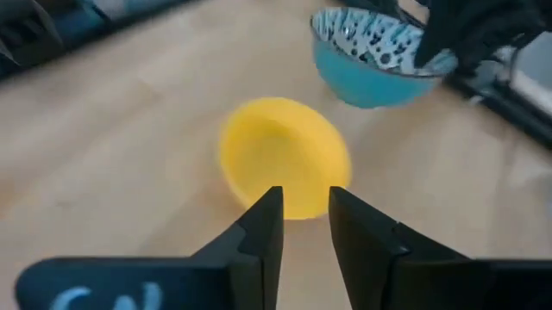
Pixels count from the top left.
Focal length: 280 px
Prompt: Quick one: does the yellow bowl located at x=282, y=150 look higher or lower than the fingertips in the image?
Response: higher

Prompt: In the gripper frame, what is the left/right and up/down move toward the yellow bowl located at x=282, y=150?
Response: left 0.3 cm / down 5.0 cm

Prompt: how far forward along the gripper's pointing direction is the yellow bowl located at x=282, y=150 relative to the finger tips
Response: approximately 20.5 cm

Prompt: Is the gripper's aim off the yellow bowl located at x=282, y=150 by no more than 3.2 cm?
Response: no

